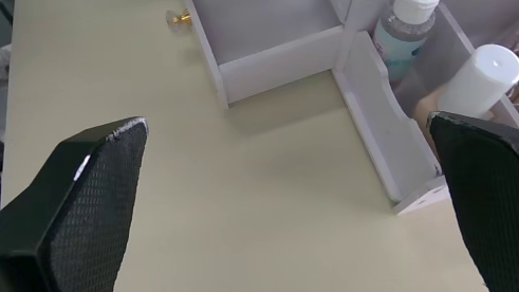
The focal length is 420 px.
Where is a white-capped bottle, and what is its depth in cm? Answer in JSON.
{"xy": [403, 29], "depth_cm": 24.2}
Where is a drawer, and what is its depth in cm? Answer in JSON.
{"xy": [269, 29], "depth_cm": 33.3}
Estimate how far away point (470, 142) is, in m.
0.084
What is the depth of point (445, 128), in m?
0.096
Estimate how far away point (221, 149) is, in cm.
30.0
